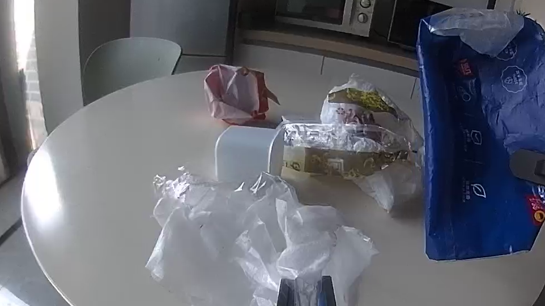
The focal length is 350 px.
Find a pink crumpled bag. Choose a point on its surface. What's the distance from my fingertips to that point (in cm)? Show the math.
Where the fingertips would meet: at (304, 296), depth ≈ 13.1 cm
Pink crumpled bag: at (238, 95), depth ≈ 47.3 cm
Ahead = object depth - fingertip depth = 47.3 - 13.1 = 34.2 cm
Right of the fingertips ≈ -9.5 cm
Down from the fingertips ≈ -19.1 cm
Distance = √(ahead² + right² + down²) = √(34.2² + (-9.5)² + (-19.1)²) = 40.3 cm
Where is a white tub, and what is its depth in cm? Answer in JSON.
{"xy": [246, 154], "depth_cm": 33.5}
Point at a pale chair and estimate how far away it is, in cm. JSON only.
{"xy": [130, 64], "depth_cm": 96.6}
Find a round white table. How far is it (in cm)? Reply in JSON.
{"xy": [85, 194], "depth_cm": 31.6}
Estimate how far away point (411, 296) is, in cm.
26.7
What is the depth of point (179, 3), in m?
1.228
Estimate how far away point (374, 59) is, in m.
1.323
